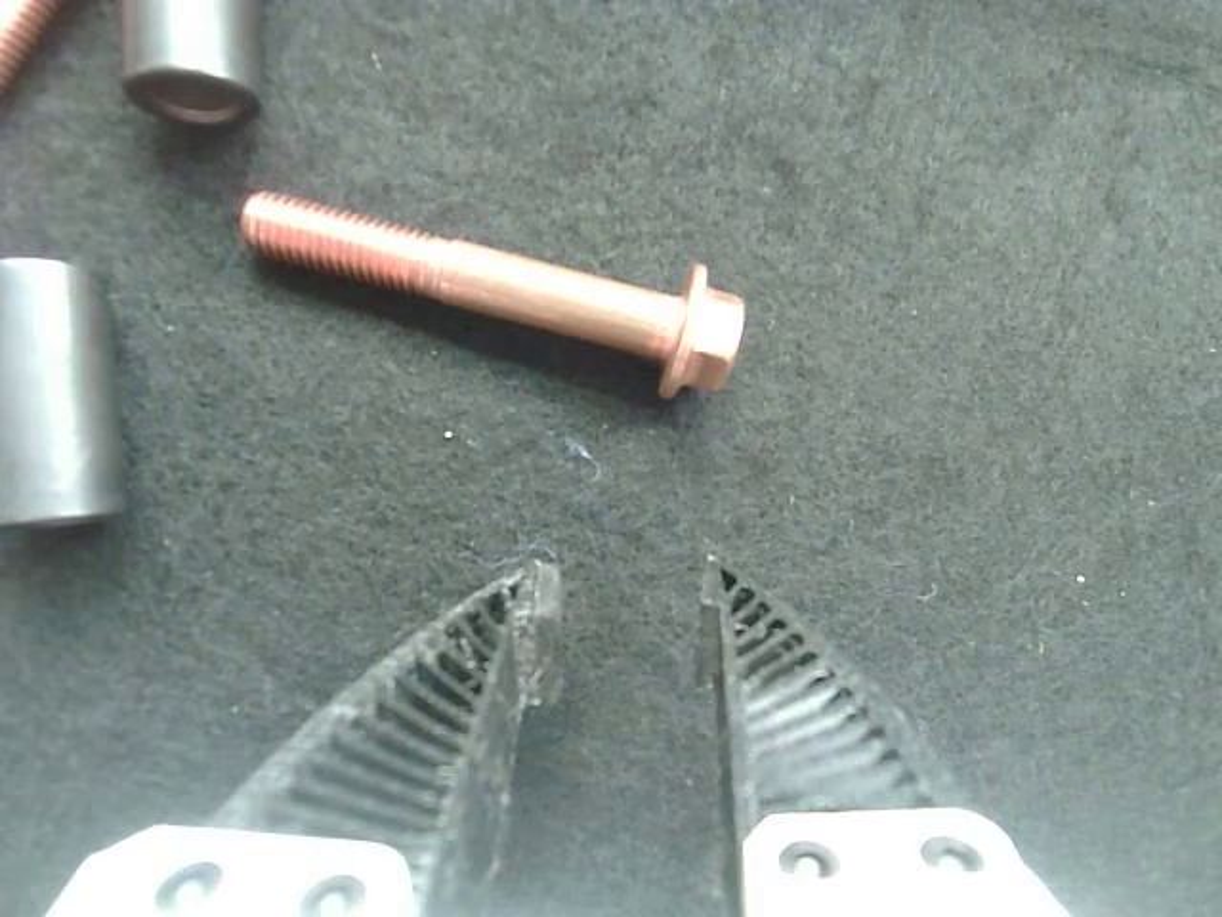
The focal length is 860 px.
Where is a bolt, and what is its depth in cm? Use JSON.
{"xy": [499, 291], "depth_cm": 13.9}
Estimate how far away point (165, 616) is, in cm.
13.3
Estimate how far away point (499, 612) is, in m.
0.118
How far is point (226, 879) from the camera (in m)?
0.073
